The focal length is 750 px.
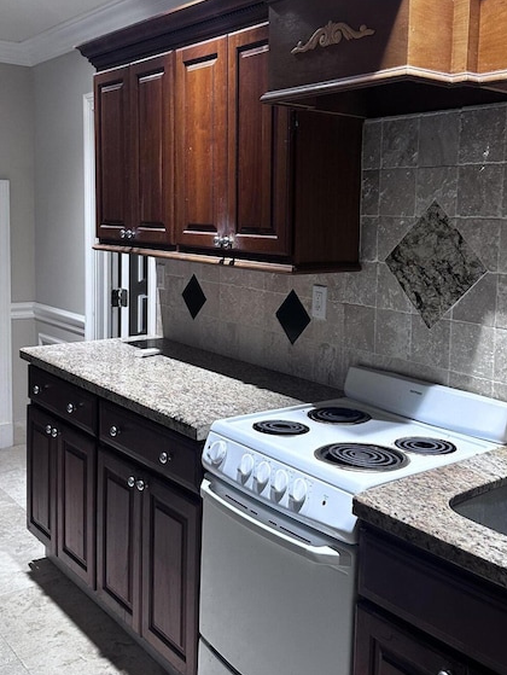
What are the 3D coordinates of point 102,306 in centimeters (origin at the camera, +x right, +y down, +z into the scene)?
(-87, -19, 435)

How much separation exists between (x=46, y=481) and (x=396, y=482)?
192 centimetres

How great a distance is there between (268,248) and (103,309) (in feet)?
7.10

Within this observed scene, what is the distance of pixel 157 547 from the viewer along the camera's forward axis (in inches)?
96.3

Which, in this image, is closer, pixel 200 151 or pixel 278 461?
pixel 278 461

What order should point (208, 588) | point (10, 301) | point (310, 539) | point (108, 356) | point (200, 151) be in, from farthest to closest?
point (10, 301), point (108, 356), point (200, 151), point (208, 588), point (310, 539)

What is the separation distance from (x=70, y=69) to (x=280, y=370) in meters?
2.56

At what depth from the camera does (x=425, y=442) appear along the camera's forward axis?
2051mm

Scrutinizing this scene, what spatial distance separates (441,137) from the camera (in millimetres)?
2140

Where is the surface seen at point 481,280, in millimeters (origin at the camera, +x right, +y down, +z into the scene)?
(646, -161, 2079)

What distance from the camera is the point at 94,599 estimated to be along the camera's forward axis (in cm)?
309

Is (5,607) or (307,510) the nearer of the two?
(307,510)

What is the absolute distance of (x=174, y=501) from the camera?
7.64 feet

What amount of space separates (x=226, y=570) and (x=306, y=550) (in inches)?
15.9

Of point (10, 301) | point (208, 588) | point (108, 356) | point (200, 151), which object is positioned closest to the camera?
point (208, 588)

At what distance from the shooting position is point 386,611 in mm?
1604

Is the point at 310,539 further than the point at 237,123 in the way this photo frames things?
No

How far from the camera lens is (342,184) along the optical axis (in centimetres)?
238

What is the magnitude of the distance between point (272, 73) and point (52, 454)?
184cm

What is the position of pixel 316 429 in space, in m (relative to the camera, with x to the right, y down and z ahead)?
(0.18, 0.26, 2.14)

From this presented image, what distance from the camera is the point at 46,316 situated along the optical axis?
4924mm

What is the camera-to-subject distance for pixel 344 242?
95.2 inches

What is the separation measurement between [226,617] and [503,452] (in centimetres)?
87
